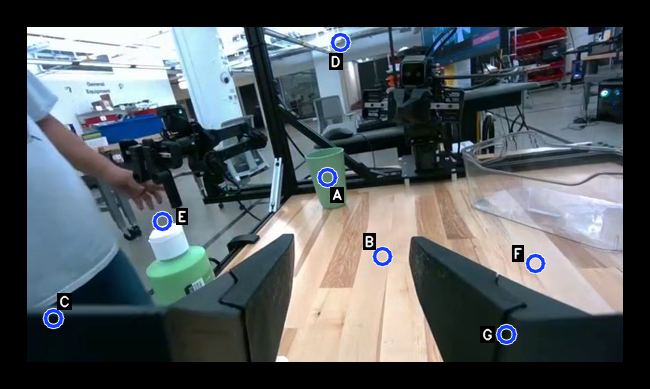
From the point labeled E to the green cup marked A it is 131.7 inches.
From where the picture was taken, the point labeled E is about 134.4 inches away.
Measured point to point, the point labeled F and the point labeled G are 15.4 inches apart.
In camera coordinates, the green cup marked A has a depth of 25.6 inches.
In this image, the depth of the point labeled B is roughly 18.1 inches.
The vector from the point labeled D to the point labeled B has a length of 208.1 inches.
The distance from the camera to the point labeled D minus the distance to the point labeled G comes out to 195.5 inches.
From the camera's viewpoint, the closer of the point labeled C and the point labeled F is the point labeled C.
